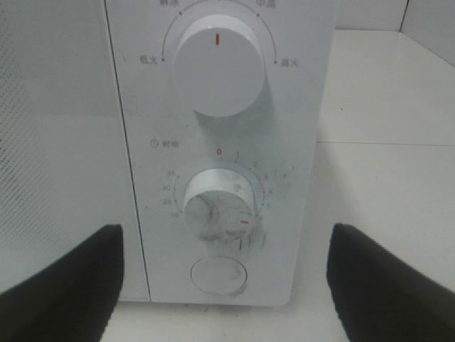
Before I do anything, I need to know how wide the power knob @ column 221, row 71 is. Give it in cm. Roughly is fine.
roughly 4 centimeters

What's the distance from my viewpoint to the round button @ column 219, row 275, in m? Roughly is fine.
roughly 0.23 meters

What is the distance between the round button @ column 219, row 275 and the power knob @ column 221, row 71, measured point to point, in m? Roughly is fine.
roughly 0.14 meters

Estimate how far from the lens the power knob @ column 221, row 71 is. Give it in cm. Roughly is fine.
roughly 14 centimeters

